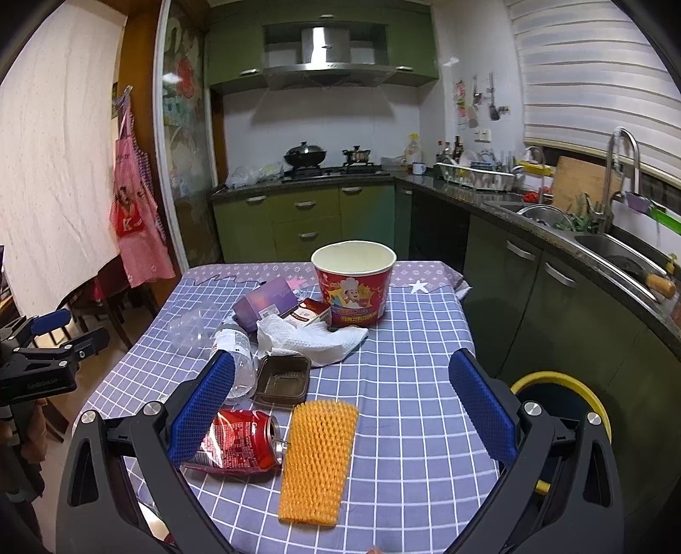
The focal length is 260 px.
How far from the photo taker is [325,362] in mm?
348

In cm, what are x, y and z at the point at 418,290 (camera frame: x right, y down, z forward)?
(15.9, 1.9, 50.5)

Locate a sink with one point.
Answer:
[613,252]

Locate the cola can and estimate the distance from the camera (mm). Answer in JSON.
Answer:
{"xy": [238, 441], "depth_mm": 195}

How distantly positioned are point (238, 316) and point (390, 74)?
1.949m

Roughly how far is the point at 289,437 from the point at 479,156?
65.83 inches

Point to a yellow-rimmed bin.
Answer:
(562, 401)

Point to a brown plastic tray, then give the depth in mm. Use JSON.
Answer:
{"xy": [283, 379], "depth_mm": 331}

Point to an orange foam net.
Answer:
(319, 460)

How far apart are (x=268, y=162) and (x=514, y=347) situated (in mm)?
2109

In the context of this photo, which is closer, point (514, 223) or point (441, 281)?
point (441, 281)

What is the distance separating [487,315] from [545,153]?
1.007 m

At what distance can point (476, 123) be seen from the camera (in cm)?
137.2

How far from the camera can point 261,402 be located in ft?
0.969

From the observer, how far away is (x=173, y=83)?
0.897m

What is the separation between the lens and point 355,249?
1.517 feet

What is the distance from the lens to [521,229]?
2.143 ft

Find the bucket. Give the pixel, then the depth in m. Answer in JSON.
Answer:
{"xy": [353, 281], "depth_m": 0.370}

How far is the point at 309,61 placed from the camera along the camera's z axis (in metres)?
1.418

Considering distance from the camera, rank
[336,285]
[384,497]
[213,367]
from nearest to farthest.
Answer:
[213,367] < [384,497] < [336,285]

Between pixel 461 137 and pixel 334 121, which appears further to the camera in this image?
pixel 334 121

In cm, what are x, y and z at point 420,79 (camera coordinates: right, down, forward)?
(65.4, -160.3, 155.4)

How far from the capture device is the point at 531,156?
1.089m
